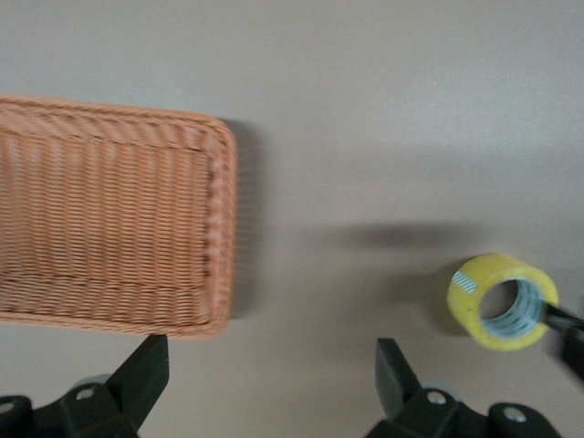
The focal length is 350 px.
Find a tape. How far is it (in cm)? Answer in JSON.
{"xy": [514, 330], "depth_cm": 43.4}
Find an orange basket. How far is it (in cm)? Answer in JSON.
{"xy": [119, 193], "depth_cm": 41.8}
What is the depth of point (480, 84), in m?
0.40
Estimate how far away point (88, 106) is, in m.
0.35
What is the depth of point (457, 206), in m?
0.44
